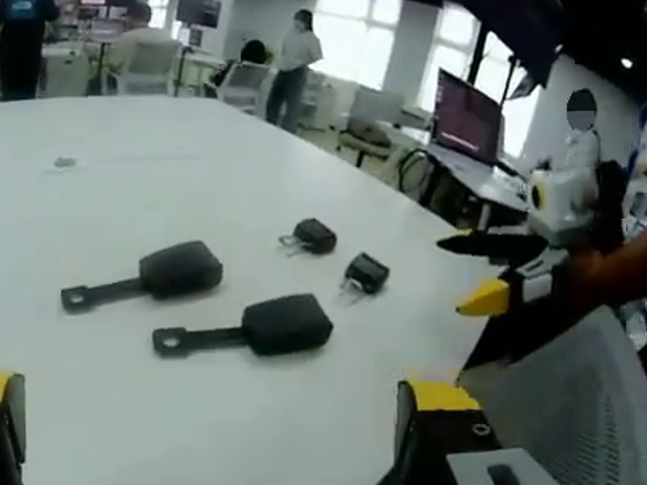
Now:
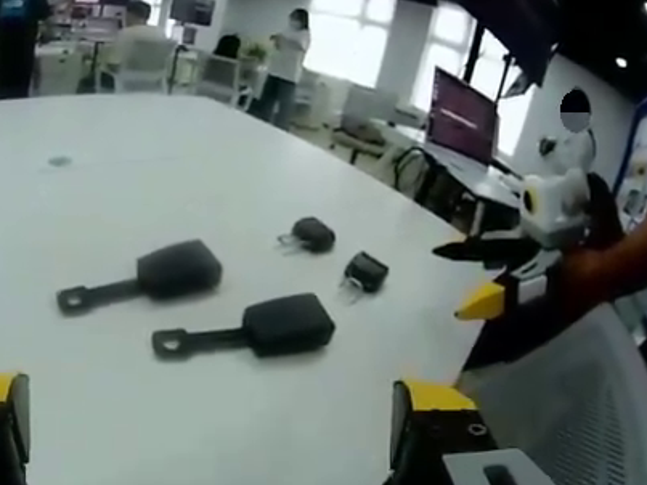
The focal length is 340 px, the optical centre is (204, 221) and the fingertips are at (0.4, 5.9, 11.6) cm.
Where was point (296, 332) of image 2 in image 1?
[295, 332]
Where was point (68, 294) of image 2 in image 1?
[70, 293]
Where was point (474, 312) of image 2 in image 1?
[477, 308]
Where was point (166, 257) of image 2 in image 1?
[167, 258]
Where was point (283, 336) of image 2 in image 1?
[282, 335]
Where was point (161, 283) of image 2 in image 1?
[162, 283]
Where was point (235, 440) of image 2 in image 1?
[232, 436]
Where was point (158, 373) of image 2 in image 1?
[157, 370]
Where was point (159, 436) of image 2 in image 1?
[157, 430]
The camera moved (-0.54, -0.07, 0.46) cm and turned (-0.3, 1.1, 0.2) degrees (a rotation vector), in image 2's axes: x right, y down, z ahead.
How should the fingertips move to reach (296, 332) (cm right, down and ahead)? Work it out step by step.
Same point in image 1: (295, 332)
Lens distortion: small
Without the rotation = (295, 332) rotated by (0.3, -1.1, -0.2) degrees = (288, 329)
Shift in x = 288 - 296 = -8 px, too small to triangulate
Depth by eye: about 27.2 cm
Right of the camera: about 7.8 cm
Down from the camera: about 9.5 cm
From the fingertips = (right, down, depth) - fingertips = (7.8, 9.5, 27.2) - (0.4, 5.9, 11.6) = (7.4, 3.6, 15.6) cm
Is that point where the fingertips would close? no
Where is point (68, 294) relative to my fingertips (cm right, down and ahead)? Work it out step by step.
Same point in image 1: (70, 293)
Lens distortion: small
Without the rotation = (70, 293) rotated by (0.3, -1.1, -0.2) degrees = (63, 292)
Shift in x = 63 - 68 = -5 px, too small to triangulate
Depth by eye: about 28.2 cm
Right of the camera: about -12.2 cm
Down from the camera: about 6.5 cm
From the fingertips = (right, down, depth) - fingertips = (-12.2, 6.5, 28.2) - (0.4, 5.9, 11.6) = (-12.6, 0.6, 16.6) cm
Is that point where the fingertips would close? no
